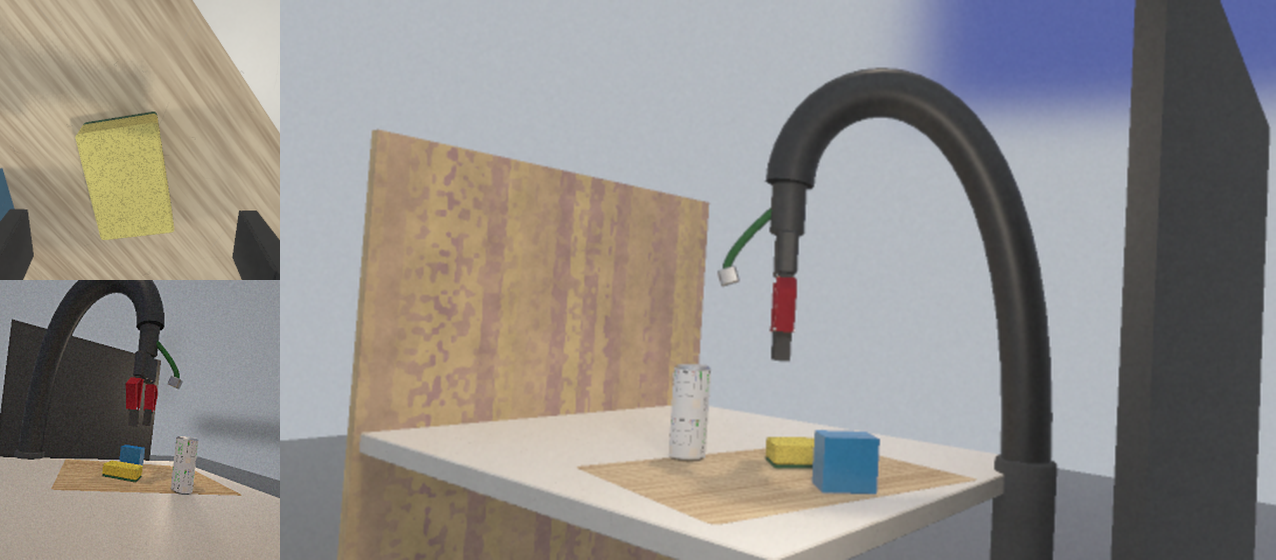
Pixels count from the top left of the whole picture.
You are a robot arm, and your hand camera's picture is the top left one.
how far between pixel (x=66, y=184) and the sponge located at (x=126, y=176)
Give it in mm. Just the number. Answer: 73
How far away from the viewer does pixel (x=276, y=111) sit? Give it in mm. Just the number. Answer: 257
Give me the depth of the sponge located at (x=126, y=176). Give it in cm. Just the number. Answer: 24.2
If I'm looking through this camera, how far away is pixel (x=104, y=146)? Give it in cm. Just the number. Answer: 23.4
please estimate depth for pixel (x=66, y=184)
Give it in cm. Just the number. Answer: 28.5
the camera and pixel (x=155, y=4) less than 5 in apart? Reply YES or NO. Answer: NO
